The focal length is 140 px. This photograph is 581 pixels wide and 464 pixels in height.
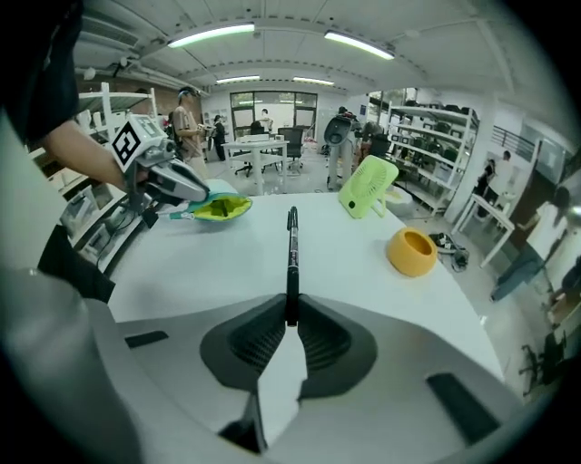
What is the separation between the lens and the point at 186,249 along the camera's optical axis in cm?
24.6

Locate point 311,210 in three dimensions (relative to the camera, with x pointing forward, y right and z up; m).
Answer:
(0.370, 0.051, 0.054)

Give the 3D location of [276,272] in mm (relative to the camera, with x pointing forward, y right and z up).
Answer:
(221, -27, -69)

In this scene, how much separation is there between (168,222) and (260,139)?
6.026 ft

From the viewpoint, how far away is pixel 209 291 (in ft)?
0.607

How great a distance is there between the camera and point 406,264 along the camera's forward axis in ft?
0.665

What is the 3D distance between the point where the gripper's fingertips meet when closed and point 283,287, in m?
0.100

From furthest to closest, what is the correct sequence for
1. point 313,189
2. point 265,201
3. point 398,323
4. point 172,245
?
1. point 313,189
2. point 265,201
3. point 172,245
4. point 398,323

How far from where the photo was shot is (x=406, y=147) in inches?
88.27

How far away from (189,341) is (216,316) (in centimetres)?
5.1

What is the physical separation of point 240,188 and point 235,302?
8.369 feet

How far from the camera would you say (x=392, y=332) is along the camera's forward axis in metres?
0.135

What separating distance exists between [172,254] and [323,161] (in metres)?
4.505

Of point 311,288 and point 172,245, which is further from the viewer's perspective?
point 172,245

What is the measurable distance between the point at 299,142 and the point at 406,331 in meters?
2.943

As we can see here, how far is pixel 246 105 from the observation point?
4.079 m

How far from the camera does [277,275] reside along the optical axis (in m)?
0.216

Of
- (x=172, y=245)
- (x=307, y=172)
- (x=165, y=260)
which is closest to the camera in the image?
(x=165, y=260)

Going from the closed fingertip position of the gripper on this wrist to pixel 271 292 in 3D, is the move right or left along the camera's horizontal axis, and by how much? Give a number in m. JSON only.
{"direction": "left", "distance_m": 0.024}

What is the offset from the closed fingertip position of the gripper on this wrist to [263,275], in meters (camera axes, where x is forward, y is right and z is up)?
(0.107, -0.040, -0.021)

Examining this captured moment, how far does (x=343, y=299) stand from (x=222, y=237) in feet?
0.853

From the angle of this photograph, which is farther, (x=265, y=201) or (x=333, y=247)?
(x=265, y=201)

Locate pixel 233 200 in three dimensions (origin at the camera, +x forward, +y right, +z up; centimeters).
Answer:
(25.6, -11.7, 5.9)

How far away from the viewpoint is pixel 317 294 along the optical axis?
19.2 centimetres

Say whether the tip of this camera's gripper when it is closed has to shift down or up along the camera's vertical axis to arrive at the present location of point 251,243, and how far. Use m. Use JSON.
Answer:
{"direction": "up", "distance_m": 0.027}

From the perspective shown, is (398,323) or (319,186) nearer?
(398,323)

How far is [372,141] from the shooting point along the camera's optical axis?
8.157ft
